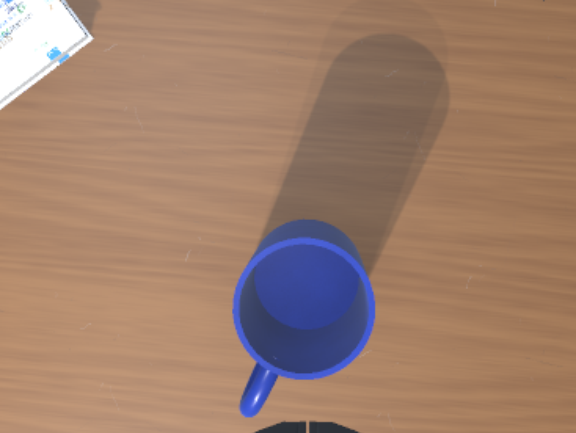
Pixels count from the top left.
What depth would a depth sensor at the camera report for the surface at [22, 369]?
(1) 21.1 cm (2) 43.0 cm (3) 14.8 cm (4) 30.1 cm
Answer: 2
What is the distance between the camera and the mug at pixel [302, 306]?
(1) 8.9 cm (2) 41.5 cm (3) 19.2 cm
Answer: 2
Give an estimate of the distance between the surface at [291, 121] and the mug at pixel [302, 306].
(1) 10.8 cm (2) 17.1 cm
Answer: 1
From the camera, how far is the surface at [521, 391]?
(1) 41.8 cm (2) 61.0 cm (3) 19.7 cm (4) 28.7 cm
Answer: 1
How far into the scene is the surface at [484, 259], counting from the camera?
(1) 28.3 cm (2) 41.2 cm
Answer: 2
